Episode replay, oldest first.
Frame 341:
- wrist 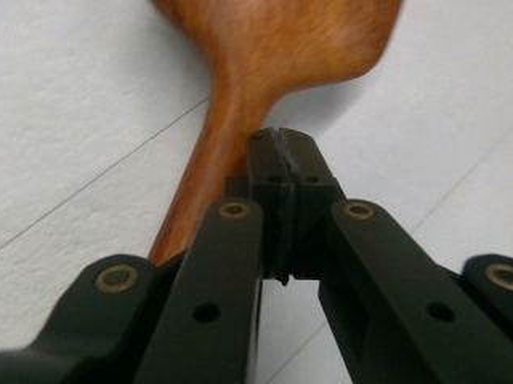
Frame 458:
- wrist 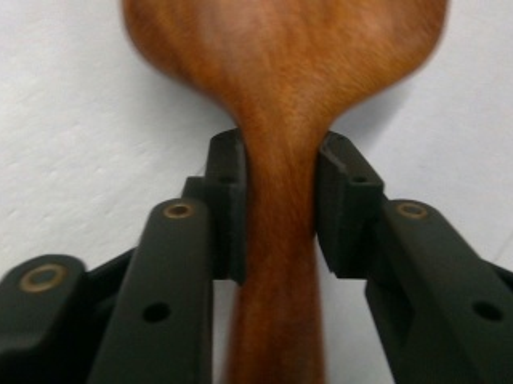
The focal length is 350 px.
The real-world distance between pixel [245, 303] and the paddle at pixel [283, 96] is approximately 55mm.
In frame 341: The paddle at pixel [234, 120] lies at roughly 99mm from the camera.
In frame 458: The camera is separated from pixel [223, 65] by 91mm.
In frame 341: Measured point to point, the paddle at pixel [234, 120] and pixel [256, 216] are 35mm apart.
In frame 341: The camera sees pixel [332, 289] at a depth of 82mm.
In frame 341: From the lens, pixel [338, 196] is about 86mm away.
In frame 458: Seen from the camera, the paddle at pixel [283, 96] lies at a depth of 91mm.
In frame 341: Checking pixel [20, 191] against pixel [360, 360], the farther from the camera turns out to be pixel [20, 191].
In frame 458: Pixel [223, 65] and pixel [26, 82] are 66mm apart.
